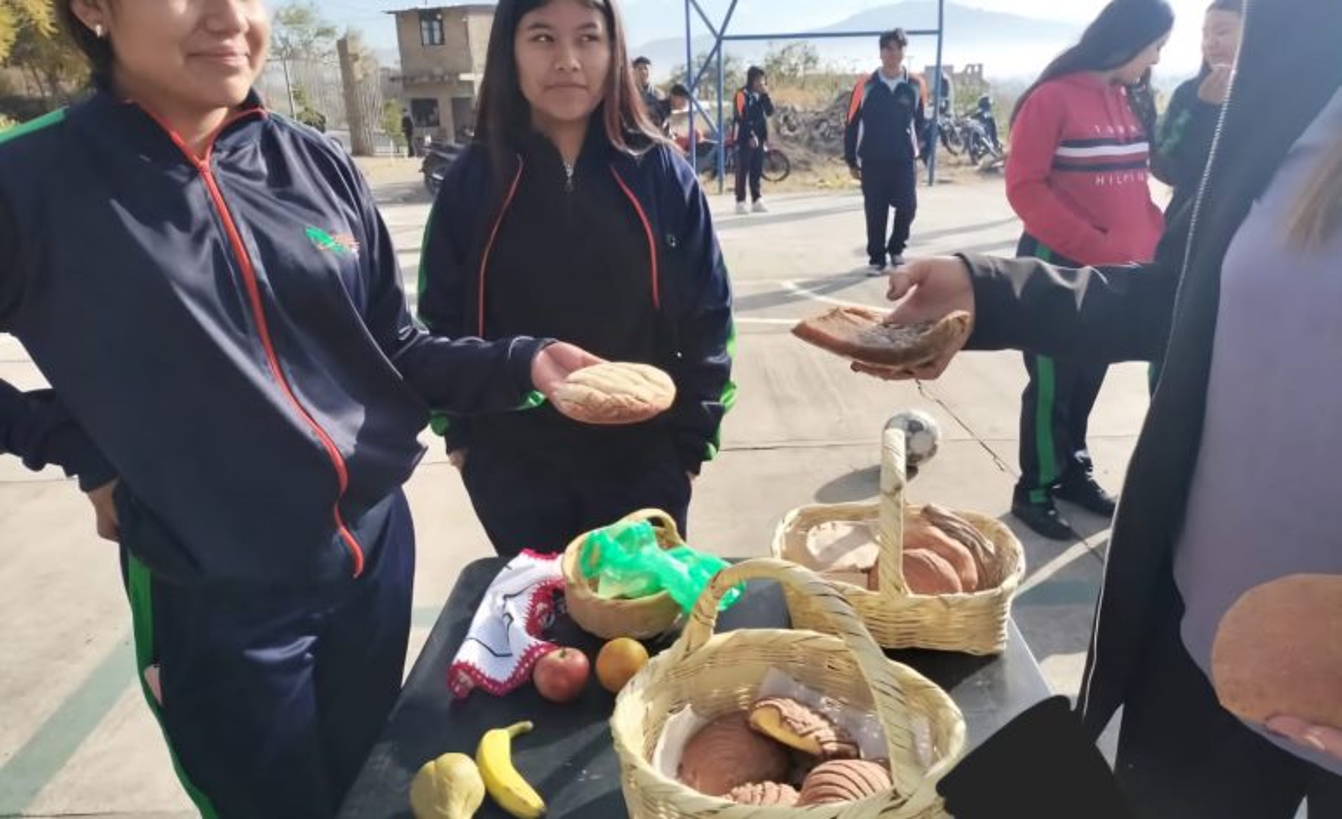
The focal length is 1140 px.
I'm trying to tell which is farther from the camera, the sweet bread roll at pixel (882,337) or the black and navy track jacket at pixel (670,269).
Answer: The black and navy track jacket.
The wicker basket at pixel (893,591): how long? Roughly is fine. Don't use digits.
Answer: One foot.
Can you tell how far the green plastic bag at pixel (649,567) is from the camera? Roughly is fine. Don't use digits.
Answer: Four feet.
